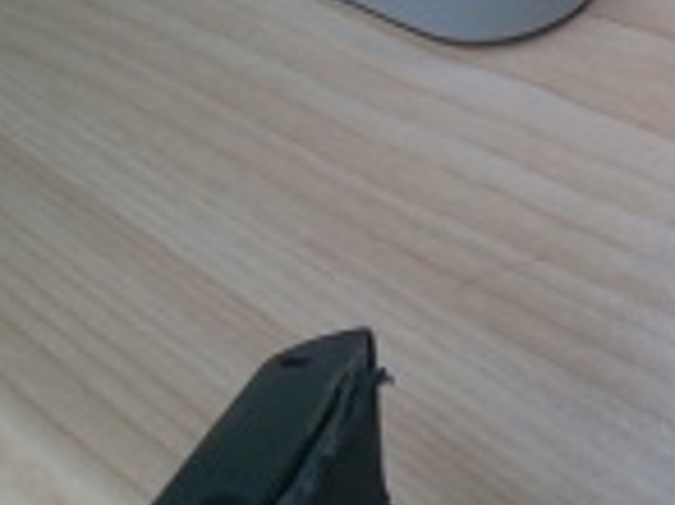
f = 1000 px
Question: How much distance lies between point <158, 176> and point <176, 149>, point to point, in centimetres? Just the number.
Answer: 0.6

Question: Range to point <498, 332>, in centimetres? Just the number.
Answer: 14.1

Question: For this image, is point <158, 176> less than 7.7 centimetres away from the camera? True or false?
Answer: false

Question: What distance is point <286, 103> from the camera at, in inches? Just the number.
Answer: 7.0

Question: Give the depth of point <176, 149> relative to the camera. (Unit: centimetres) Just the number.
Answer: 17.7

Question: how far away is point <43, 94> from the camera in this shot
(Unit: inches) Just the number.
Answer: 7.6

